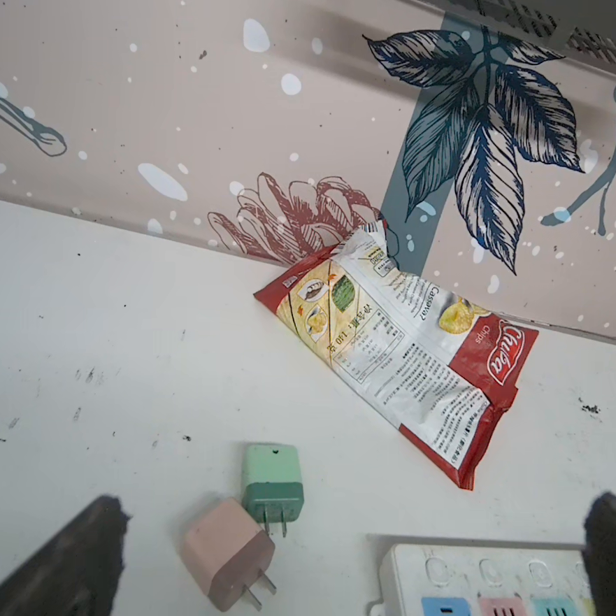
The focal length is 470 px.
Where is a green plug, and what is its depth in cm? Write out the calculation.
Pixel: (273, 483)
Edge pixels: (243, 490), (303, 490)
Apparent size = 303 - 243 = 60 px
Actual size ≈ 4.2 cm
Distance from the camera = focal length · actual size / apparent size = 470 · 4.2 / 60 = 32.9 cm
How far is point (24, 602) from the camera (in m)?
0.068
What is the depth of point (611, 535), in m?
0.085
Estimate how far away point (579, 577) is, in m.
0.347
